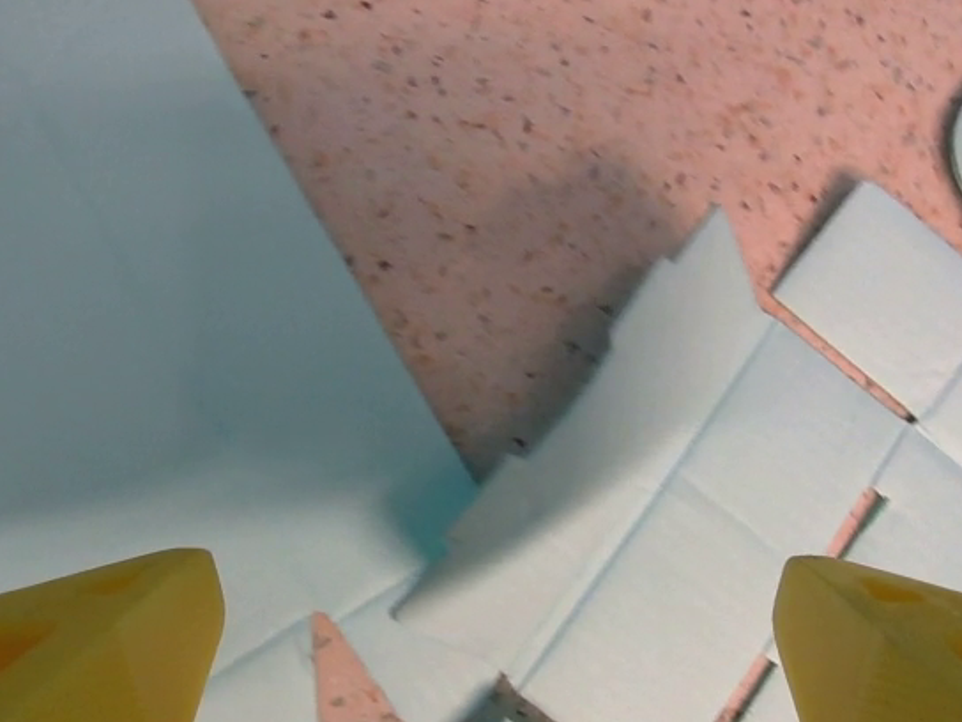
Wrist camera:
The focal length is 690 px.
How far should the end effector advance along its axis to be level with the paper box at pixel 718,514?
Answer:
2.0 in
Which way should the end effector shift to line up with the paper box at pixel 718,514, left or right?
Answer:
right
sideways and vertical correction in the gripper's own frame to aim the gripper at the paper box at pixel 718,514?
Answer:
right by 1.9 in; down by 1.3 in
